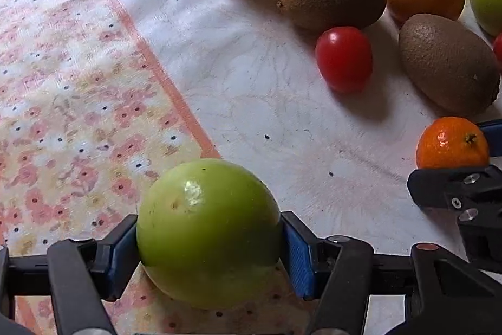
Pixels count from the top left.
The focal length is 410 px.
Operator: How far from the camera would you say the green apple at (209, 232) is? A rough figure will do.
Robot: Approx. 12cm
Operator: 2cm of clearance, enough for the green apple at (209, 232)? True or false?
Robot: False
